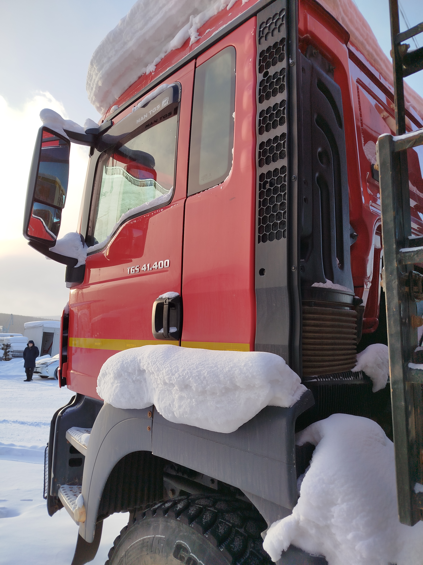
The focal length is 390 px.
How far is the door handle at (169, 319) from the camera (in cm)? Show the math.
Edge pixels: (168, 292), (166, 339)
Physical size ≈ 20.6 cm
Apparent size = √((168 − 166)² + (339 − 292)²) = 47 px
Depth = focal length × physical size / apparent size = 390 × 20.6 / 47 = 170.9 cm
